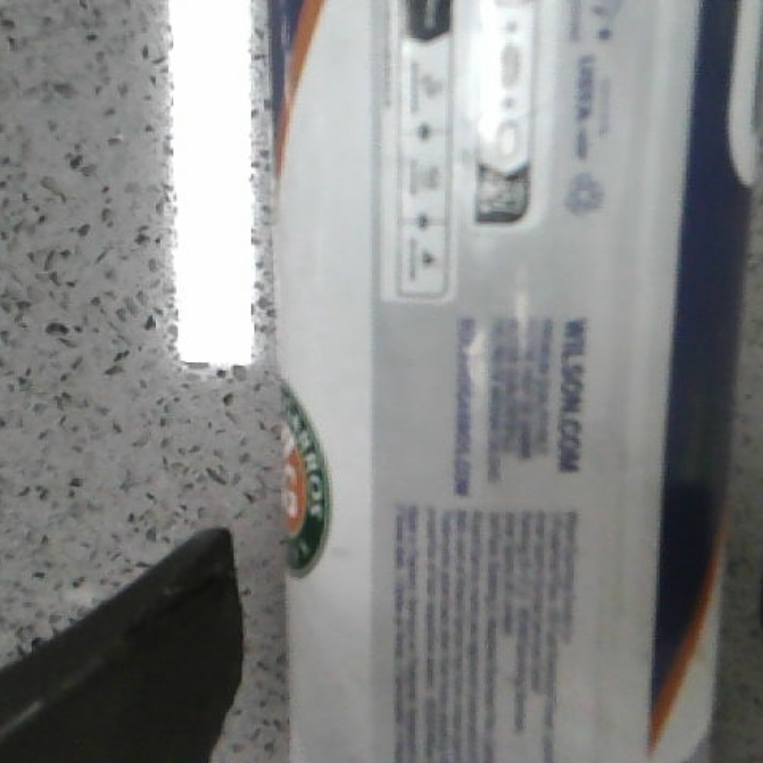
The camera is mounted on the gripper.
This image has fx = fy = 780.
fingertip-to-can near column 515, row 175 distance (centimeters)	6
